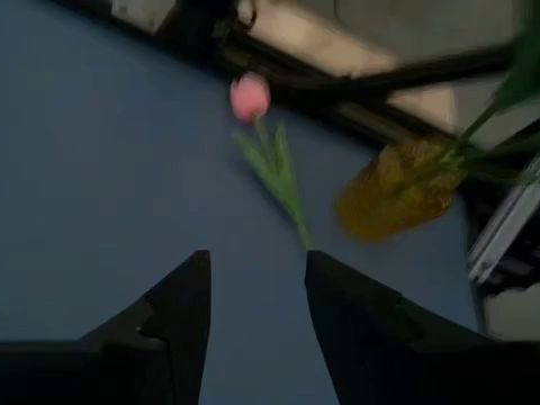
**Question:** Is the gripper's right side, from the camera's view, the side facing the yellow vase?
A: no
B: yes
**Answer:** B

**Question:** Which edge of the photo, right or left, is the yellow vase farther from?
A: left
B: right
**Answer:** A

